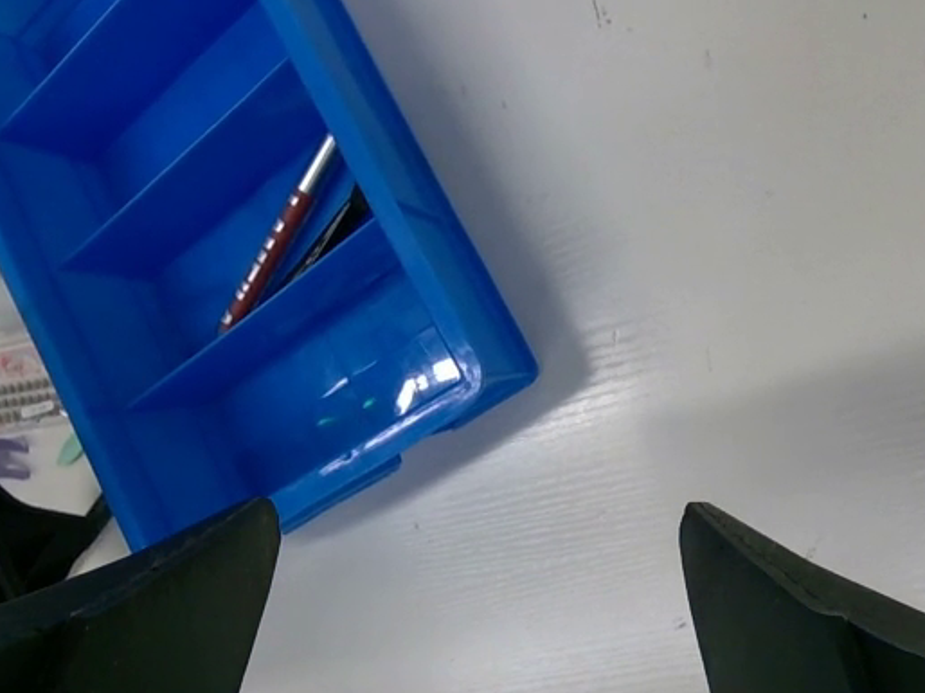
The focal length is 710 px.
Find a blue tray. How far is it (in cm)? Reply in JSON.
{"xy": [130, 137], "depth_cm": 40.5}
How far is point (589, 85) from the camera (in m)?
0.317
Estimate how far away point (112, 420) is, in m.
0.342
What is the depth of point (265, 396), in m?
0.388
